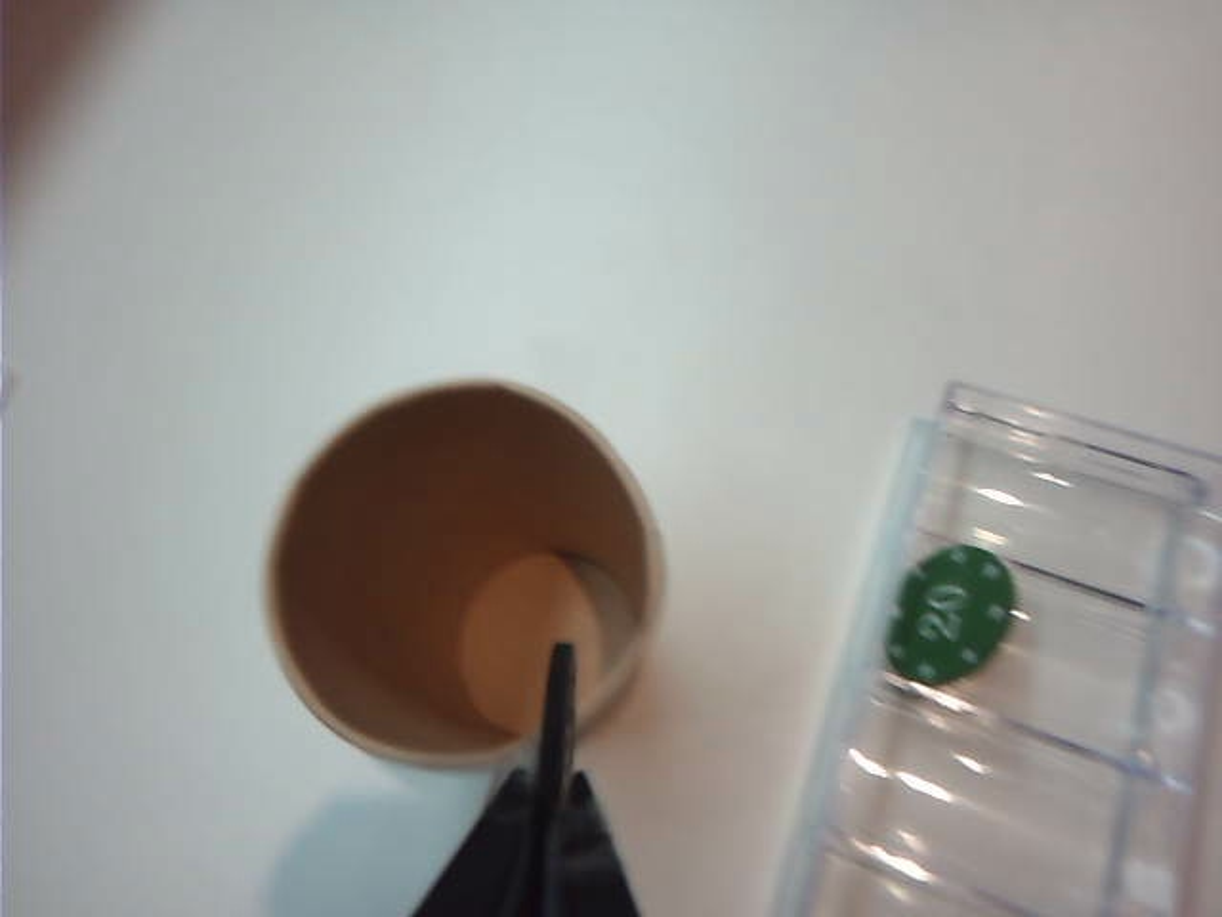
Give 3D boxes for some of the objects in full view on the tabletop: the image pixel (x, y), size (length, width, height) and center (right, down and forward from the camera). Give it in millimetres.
- brown paper cup: [426, 568], [72, 64, 93], [-27, 34, 209] mm

